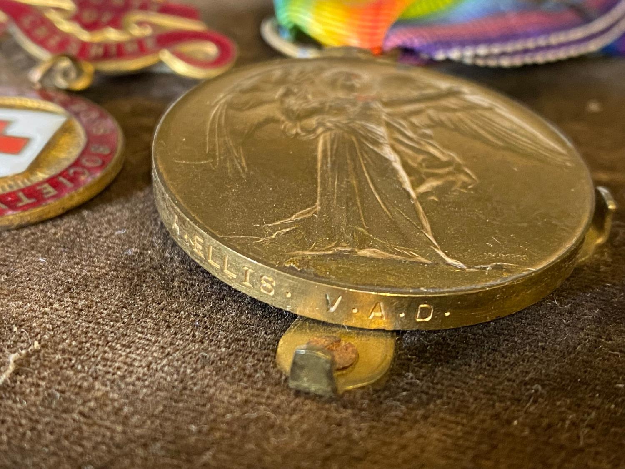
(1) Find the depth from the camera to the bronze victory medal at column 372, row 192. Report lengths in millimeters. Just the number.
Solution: 80
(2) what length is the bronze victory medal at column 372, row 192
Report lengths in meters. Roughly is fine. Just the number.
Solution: 0.04
